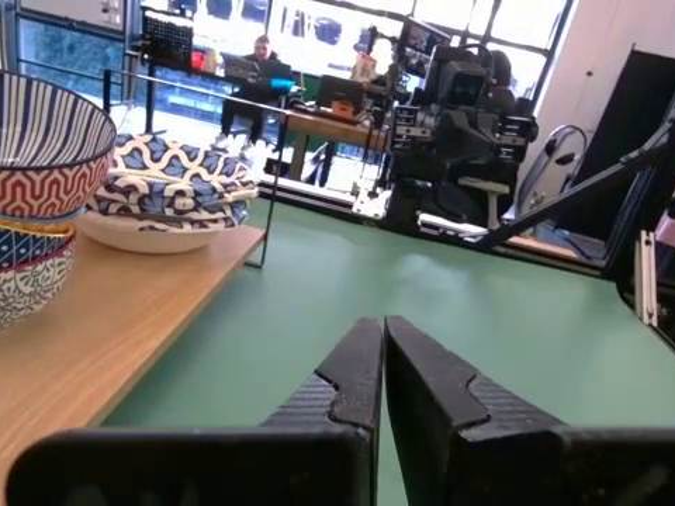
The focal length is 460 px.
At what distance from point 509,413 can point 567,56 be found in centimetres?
449.8

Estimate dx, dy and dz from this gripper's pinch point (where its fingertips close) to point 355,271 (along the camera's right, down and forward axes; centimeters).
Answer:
(1.3, 0.5, 49.8)

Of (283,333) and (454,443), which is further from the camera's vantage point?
(283,333)

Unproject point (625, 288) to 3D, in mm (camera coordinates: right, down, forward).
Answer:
(471, 59, 738)

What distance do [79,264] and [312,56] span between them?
4239 mm

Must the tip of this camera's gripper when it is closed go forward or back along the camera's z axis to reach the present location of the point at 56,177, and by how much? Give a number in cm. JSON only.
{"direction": "forward", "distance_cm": 12.7}

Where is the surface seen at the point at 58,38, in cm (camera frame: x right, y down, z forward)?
(-275.5, -211.7, 447.8)

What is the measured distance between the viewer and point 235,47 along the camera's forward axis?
4239 millimetres

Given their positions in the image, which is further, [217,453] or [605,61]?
[605,61]

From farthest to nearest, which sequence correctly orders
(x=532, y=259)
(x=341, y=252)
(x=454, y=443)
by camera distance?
(x=532, y=259) > (x=341, y=252) > (x=454, y=443)

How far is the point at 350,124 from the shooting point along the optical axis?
2423 millimetres

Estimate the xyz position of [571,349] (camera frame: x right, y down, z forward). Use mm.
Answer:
(275, 113, 530)

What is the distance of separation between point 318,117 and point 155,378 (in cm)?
219.9

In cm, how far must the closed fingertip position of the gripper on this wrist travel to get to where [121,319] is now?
28.0

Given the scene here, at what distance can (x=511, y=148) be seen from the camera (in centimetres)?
60.8

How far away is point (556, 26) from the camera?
382.2cm

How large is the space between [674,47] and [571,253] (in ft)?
12.59

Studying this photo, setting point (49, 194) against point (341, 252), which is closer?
point (49, 194)

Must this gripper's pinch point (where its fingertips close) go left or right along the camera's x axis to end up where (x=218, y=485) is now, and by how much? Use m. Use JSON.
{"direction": "left", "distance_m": 0.020}

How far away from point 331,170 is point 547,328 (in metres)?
3.01

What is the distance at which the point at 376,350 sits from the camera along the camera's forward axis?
85mm

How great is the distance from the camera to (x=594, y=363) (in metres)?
0.51

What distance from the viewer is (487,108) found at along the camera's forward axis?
2.000ft

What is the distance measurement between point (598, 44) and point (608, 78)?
284 millimetres

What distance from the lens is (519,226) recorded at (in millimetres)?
780

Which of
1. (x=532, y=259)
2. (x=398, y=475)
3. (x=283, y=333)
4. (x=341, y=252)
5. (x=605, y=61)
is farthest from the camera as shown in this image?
(x=605, y=61)

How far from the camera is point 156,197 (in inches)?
14.76
